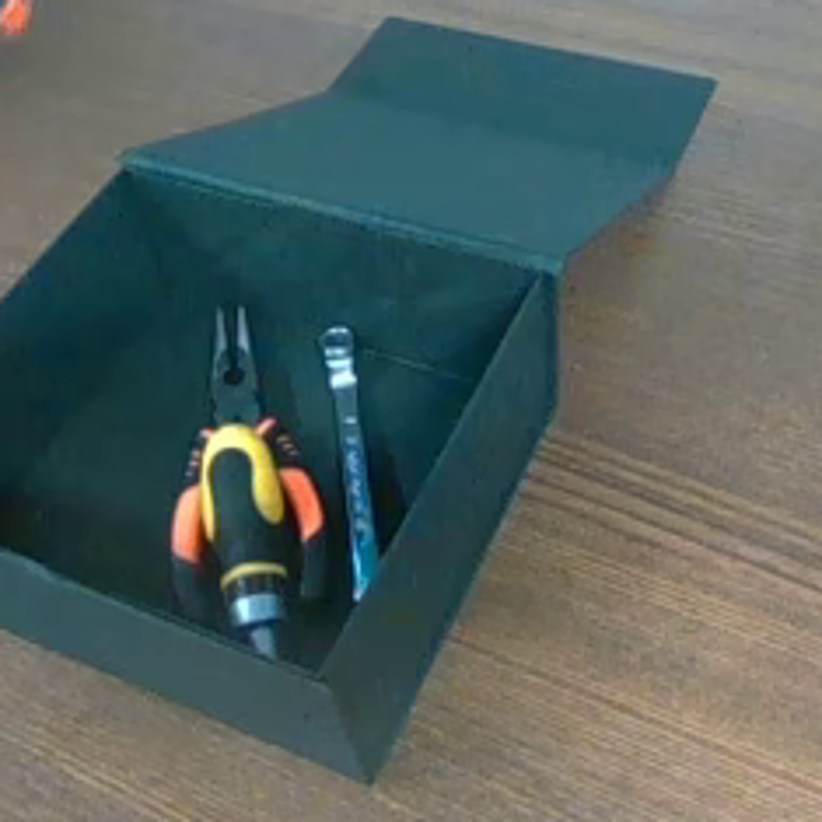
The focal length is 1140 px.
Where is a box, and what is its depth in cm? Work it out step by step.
Position in the image: (383, 208)
Edges: (76, 221), (535, 443)
Apparent size = sqrt((535 - 76)^2 + (443 - 221)^2) = 510 px
Actual size: about 21.2 cm
Depth = focal length * actual size / apparent size = 1140 * 21.2 / 510 = 47.4 cm
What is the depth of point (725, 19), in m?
0.667
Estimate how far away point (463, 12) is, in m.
0.688
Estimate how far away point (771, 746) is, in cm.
38.9
